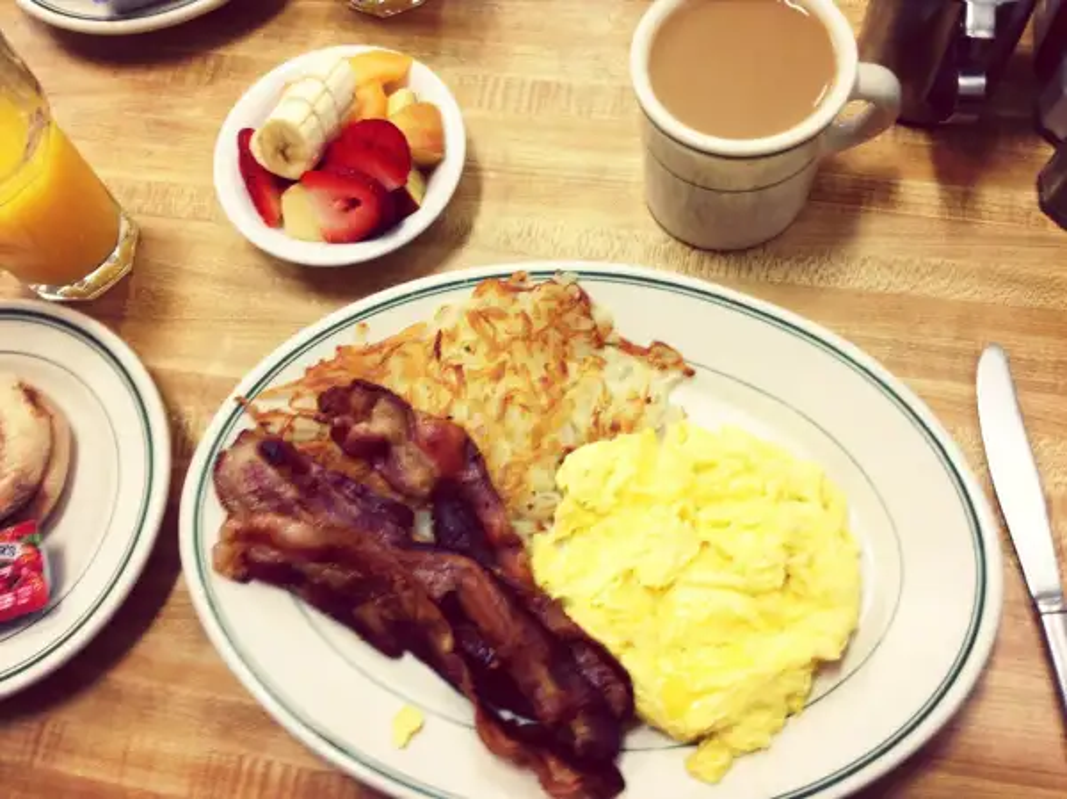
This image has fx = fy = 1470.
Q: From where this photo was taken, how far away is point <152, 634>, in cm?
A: 57.3 cm
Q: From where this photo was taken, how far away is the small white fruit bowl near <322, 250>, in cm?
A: 60.5 cm
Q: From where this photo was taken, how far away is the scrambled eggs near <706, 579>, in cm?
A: 53.5 cm
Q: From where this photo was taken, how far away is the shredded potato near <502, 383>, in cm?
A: 57.7 cm
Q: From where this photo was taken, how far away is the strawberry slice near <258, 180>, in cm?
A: 62.0 cm
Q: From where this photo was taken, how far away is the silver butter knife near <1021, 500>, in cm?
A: 55.3 cm
